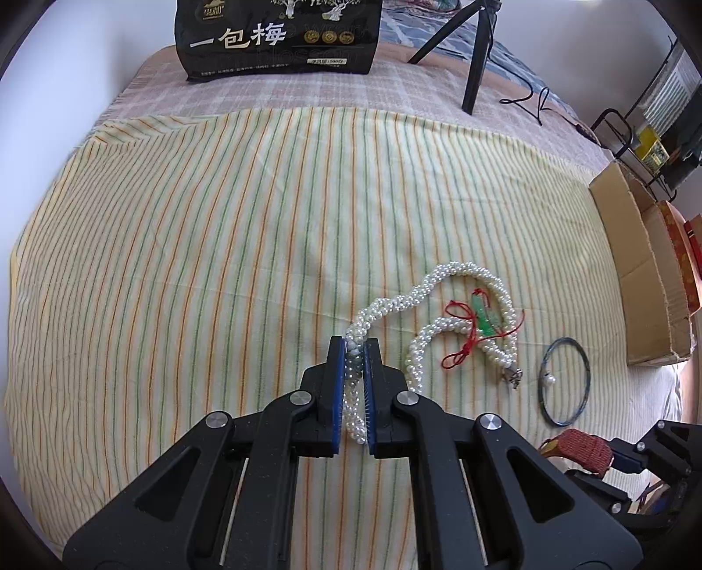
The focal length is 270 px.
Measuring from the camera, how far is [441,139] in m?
0.22

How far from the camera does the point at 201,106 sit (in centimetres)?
20.0

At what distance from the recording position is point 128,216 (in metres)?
0.14

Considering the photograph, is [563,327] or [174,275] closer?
[174,275]

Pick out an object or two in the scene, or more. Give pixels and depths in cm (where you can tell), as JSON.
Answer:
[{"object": "striped cloth", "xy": [197, 263], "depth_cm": 13.9}, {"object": "pearl necklace", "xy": [444, 324]}]

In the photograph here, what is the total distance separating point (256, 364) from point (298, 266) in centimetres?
5.8

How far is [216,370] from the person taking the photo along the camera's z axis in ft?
0.40

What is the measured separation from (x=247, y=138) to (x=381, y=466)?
0.24 metres

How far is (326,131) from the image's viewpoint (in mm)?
199

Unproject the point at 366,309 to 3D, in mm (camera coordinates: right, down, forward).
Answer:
(7, 17, 141)

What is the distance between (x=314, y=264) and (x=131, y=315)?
118 mm

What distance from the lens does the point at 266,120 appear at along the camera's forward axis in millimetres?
194

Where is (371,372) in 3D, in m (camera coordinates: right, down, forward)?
(0.007, 0.034, 0.094)

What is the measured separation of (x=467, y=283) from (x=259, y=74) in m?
0.31

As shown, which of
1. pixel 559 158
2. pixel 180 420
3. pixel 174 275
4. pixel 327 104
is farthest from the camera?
pixel 559 158

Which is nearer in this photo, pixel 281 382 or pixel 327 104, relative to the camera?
pixel 281 382

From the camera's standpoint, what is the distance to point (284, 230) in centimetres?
15.6

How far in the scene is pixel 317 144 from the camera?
0.622ft
